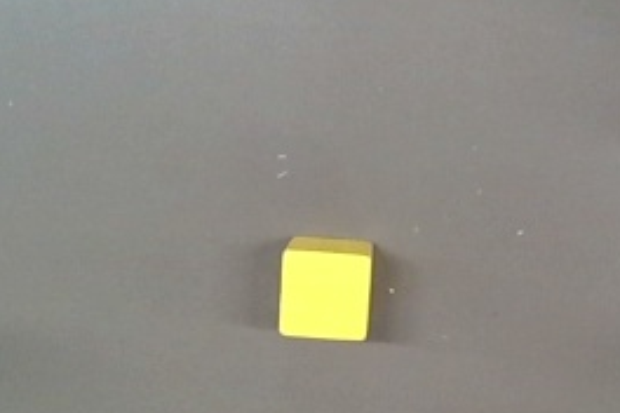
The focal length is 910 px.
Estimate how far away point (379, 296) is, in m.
0.558
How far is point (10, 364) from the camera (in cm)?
56.6
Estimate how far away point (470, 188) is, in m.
0.549
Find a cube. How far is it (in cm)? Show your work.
Pixel: (327, 271)
Endpoints: (322, 339), (328, 241)
Apparent size = √((328 − 322)² + (339 − 241)²) = 98 px
Actual size ≈ 5.5 cm
Distance = focal length × actual size / apparent size = 910 × 5.5 / 98 = 51.1 cm
